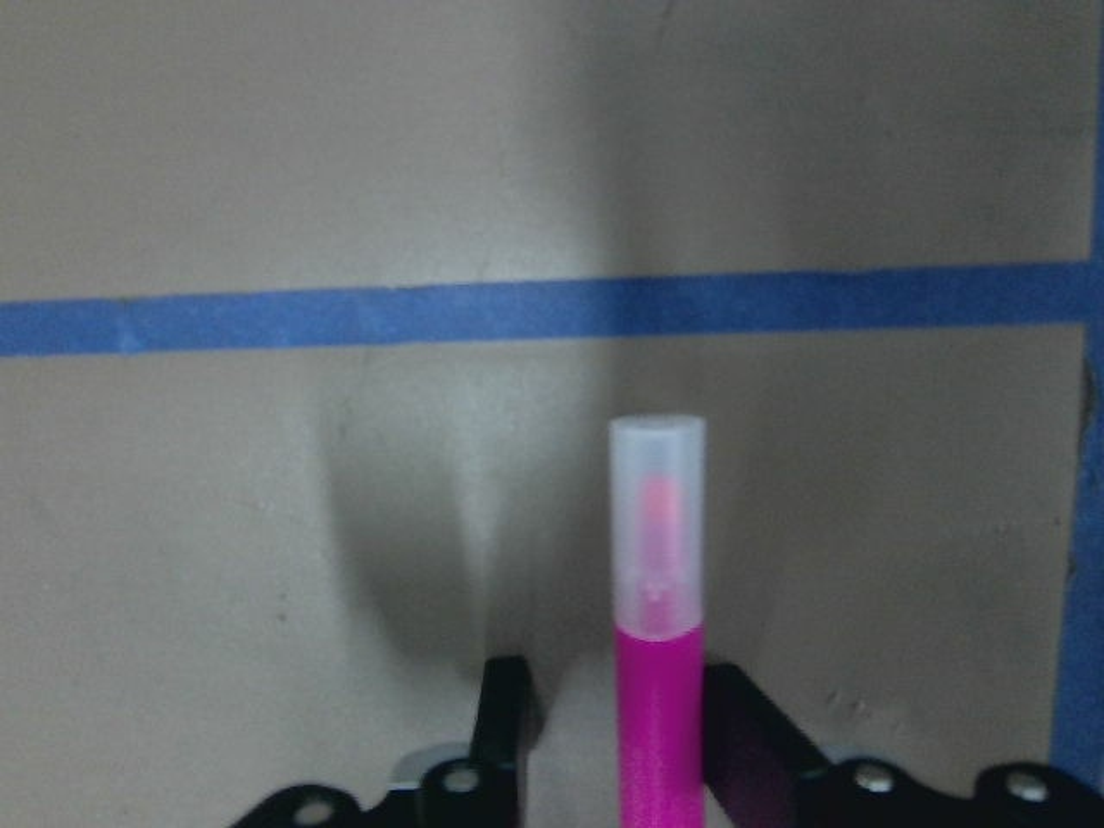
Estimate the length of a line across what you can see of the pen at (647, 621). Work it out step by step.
True size ≈ 1.5 cm
Edges: (614, 621), (702, 621)
Apparent size = 702 - 614 = 88 px
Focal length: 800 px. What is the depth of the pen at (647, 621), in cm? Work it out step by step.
Depth = focal length × true size / apparent size = 800 × 1.5 / 88 = 13.6 cm
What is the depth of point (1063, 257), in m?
0.131
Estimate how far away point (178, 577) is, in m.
0.154
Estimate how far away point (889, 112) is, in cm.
12.9
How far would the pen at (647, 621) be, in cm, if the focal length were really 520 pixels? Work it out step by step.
Depth = focal length × true size / apparent size = 520 × 1.5 / 88 = 8.9 cm
